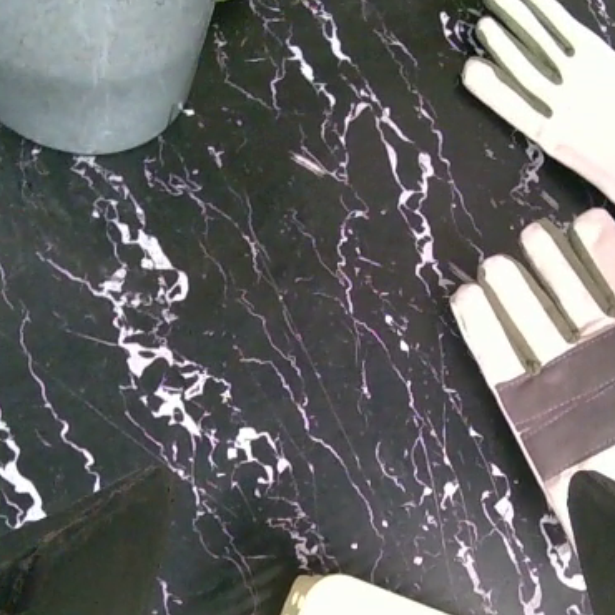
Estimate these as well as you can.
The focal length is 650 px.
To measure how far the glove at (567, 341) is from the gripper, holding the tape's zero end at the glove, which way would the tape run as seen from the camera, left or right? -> left
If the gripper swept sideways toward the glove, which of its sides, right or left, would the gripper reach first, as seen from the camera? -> left
